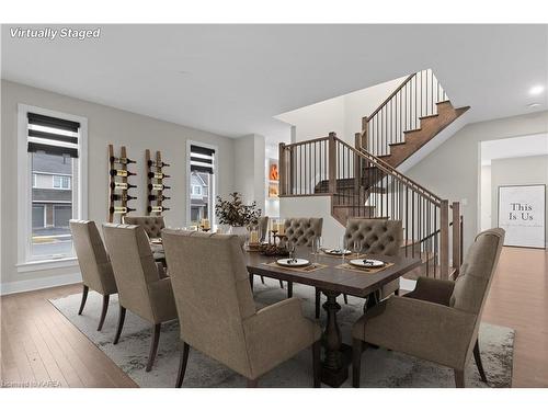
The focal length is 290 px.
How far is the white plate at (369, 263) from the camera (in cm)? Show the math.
Edges: (349, 262), (385, 264)
Physical size ≈ 25.8 cm
Size in pixels = √((385 - 349)² + (264 - 262)²) = 36 px
Distance from the camera = focal length × physical size / size in pixels = 290 × 25.8 / 36 = 207.8 cm
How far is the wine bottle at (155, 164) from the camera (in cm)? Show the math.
Edges: (146, 163), (169, 164)
Physical size ≈ 41.4 cm
Size in pixels = √((169 - 146)² + (164 - 163)²) = 23 px
Distance from the camera = focal length × physical size / size in pixels = 290 × 41.4 / 23 = 522.0 cm
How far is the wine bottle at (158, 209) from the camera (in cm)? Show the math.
Edges: (146, 209), (170, 209)
Physical size ≈ 41.5 cm
Size in pixels = 170 - 146 = 24 px
Distance from the camera = focal length × physical size / size in pixels = 290 × 41.5 / 24 = 501.5 cm
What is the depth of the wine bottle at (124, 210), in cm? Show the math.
Edges: (109, 209), (135, 209)
Physical size ≈ 42.1 cm
Size in pixels = 135 - 109 = 26 px
Distance from the camera = focal length × physical size / size in pixels = 290 × 42.1 / 26 = 469.6 cm
